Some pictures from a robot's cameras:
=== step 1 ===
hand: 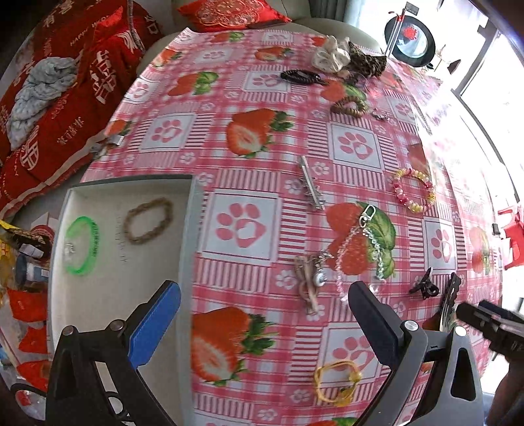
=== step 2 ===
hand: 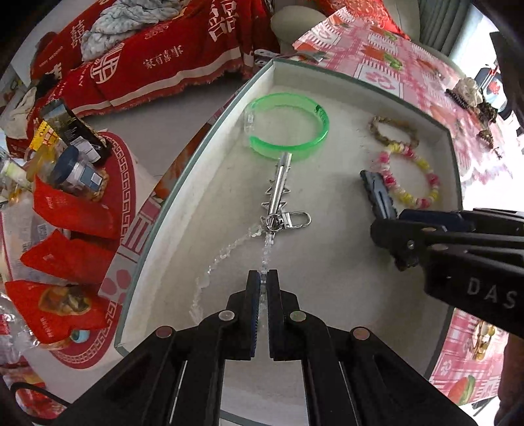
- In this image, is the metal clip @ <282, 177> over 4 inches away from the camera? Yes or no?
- Yes
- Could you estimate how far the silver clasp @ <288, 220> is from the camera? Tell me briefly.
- The silver clasp @ <288, 220> sits about 5.4 inches away.
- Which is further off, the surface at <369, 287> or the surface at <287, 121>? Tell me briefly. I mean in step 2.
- The surface at <287, 121> is the more distant one.
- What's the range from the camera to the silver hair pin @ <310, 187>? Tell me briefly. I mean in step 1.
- The depth is 8.0 inches.
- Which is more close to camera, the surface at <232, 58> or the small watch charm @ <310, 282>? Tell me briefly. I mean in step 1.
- The small watch charm @ <310, 282>, by the look of it.
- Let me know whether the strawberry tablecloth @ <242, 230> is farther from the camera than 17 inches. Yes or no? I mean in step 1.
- No
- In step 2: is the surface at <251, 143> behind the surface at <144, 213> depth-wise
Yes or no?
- Yes
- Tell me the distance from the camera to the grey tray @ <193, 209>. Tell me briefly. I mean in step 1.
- Roughly 6.8 inches.
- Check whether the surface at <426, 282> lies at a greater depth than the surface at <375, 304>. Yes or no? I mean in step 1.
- Yes
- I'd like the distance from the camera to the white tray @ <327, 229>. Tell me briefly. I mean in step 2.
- 5.4 inches from the camera.
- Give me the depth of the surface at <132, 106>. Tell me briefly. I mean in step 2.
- Depth: 34.1 inches.
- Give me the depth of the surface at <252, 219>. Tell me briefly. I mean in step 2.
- Around 5.5 inches.
